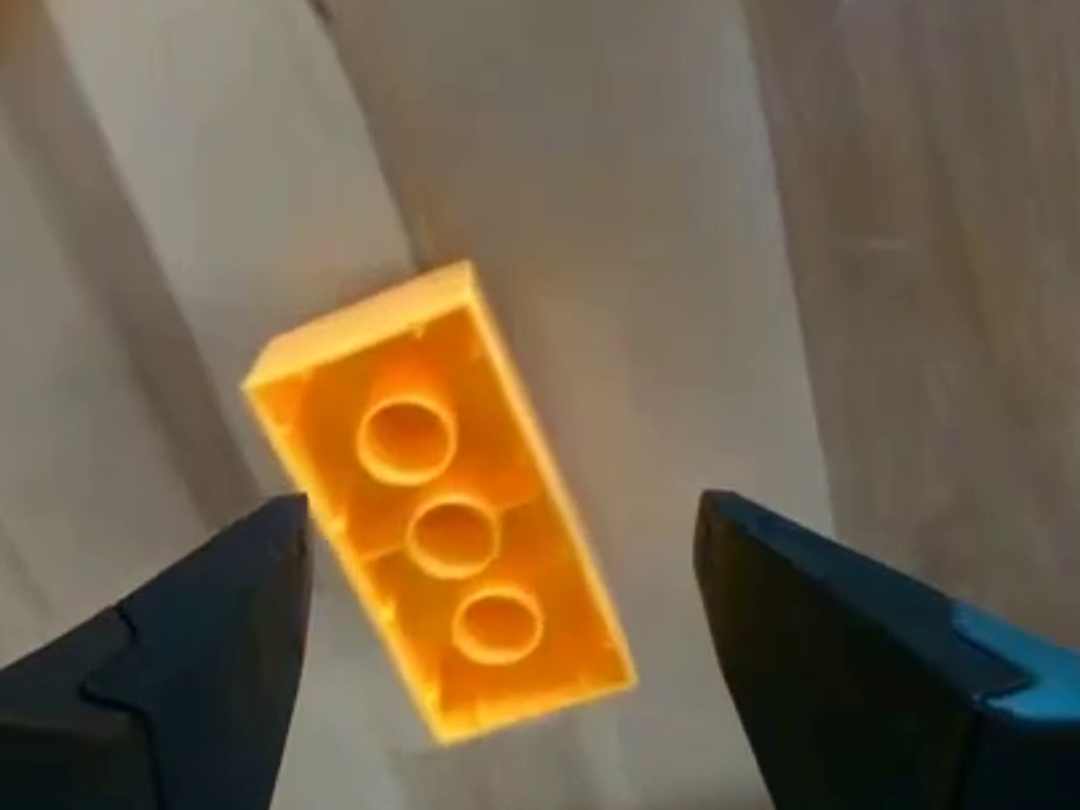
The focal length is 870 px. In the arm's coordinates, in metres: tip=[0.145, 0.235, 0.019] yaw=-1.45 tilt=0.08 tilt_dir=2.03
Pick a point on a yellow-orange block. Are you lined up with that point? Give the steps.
Yellow-orange block: pixel (442, 501)
Going straight down, the gripper lands at: (513, 490)
Error right in the picture ≈ -0.009 m
Error up in the picture ≈ 0.001 m
Picture right, in the arm's axes = (cos(yaw), sin(yaw)) = (cos(-1.45), sin(-1.45)) = (0.121, -0.993)
Picture up, in the arm's axes = (-sin(yaw), cos(yaw)) = (0.993, 0.121)
Move = error right × picture right + error up × picture up = -0.009 × (0.121, -0.993) + 0.001 × (0.993, 0.121) = (0.000, 0.009) m
Target = tip + move = (0.145, 0.235) + (0.000, 0.009) = (0.145, 0.244) m
Length of the move = √(0.000² + 0.009²) = 0.009 m
Lined up (within 0.02 m)? 0.009 < 0.02, so yes
